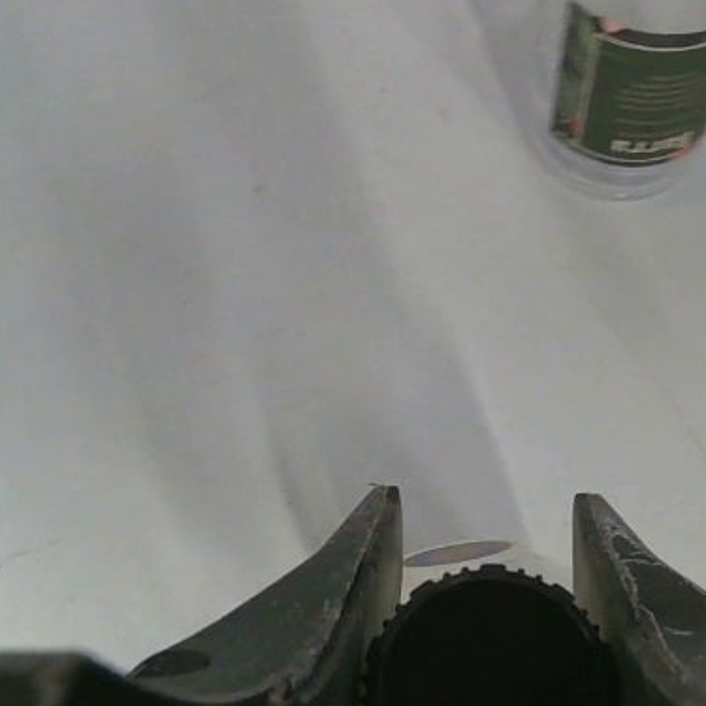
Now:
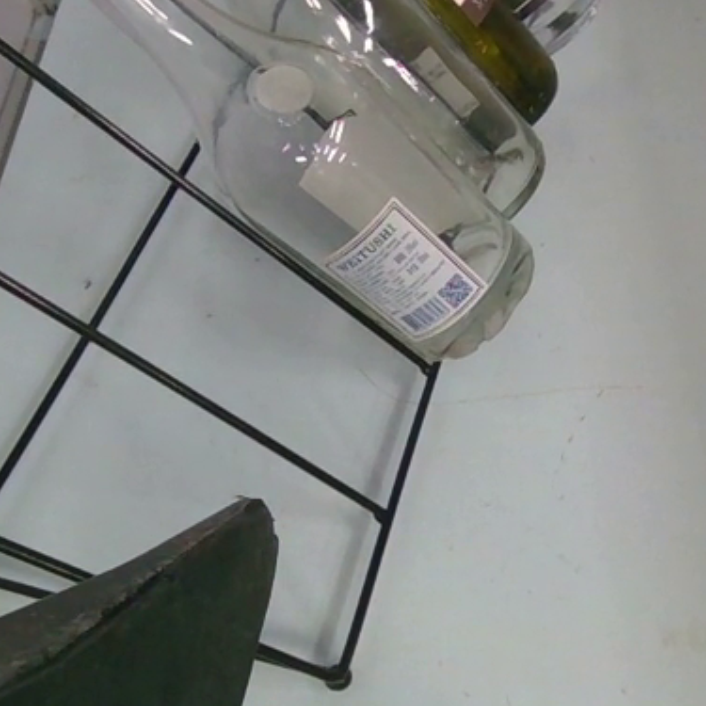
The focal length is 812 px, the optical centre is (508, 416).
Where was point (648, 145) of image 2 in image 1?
[45, 166]
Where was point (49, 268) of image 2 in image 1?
out of view
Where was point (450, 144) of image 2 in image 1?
out of view
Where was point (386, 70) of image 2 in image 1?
out of view
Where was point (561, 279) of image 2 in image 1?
out of view
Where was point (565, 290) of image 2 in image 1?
out of view
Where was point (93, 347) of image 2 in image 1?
out of view
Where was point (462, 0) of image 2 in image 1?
out of view
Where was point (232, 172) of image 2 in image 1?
out of view
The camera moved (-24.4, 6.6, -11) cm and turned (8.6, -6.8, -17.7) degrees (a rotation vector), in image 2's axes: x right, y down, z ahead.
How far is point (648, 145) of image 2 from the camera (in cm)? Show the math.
Same point in image 1: (45, 166)
Lens distortion: small
Without the rotation = (45, 166) rotated by (-8.6, 6.8, 17.7) degrees = (250, 200)
Shift in x = 250 - 648 = -398 px
Pixels from centre = 250 - 508 = -258 px
Depth = (focal length * move right - pixels from centre * move ahead) / shift = (812 * (-24.4) - (-258) * (-11)) / (-398) = (-19812.8 - 2838) / (-398) = -22650.8 / (-398) = 56.9 cm
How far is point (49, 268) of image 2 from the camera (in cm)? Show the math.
Same point in image 1: out of view, so can't triangulate
Depth by eye ≈ 47.7 cm
